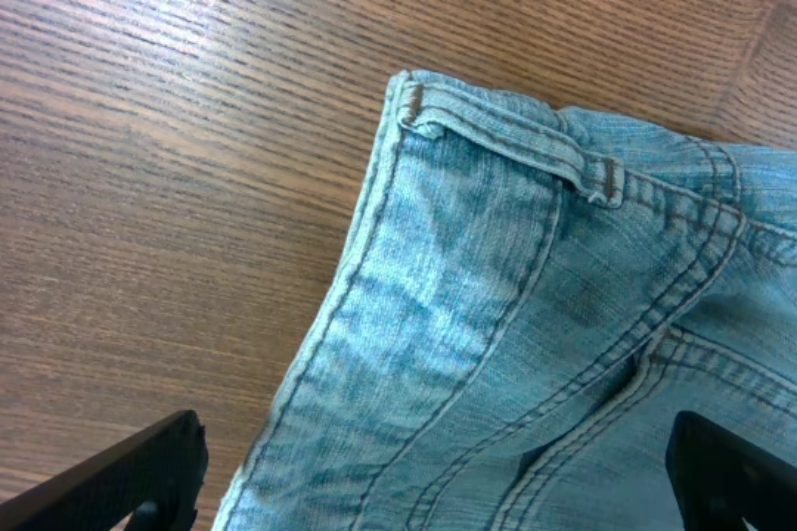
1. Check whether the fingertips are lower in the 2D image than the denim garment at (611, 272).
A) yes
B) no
A
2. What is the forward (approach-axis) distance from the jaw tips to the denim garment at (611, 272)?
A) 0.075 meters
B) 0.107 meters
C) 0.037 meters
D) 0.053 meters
D
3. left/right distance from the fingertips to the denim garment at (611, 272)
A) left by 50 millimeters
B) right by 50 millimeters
B
